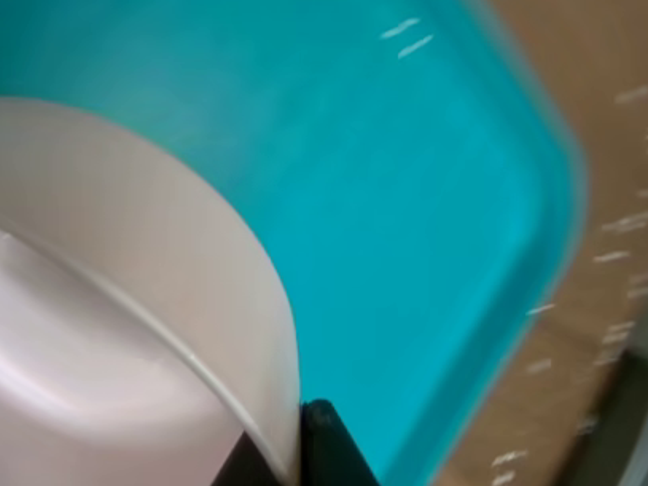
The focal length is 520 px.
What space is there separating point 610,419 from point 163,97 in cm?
33.8

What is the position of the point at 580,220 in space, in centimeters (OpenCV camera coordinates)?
(14.1, -1.2, 29.1)

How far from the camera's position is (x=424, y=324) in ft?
0.79

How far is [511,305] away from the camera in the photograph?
0.26 m

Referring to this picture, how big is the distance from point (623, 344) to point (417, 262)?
0.660 feet

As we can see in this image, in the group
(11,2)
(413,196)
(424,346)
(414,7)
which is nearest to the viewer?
(11,2)

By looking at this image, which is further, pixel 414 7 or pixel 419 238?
pixel 419 238

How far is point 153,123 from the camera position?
158mm

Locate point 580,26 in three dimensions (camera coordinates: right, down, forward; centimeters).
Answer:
(12.5, -10.6, 25.6)

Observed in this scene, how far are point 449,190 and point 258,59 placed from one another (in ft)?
0.34

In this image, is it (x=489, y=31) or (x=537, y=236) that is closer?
(x=489, y=31)

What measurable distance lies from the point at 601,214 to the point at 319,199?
0.19m

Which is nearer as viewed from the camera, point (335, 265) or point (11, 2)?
point (11, 2)

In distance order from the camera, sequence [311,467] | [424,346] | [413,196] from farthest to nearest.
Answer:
[424,346] → [413,196] → [311,467]

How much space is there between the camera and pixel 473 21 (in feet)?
0.69

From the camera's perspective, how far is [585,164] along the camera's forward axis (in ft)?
0.93

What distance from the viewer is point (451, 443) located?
0.26m

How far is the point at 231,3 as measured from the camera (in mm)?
163

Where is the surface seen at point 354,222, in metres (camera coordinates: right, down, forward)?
(0.012, -0.008, 0.208)

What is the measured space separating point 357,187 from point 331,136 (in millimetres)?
24

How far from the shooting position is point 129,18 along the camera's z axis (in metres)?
0.15

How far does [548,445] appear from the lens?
325 millimetres

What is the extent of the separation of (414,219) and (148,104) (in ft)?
0.39
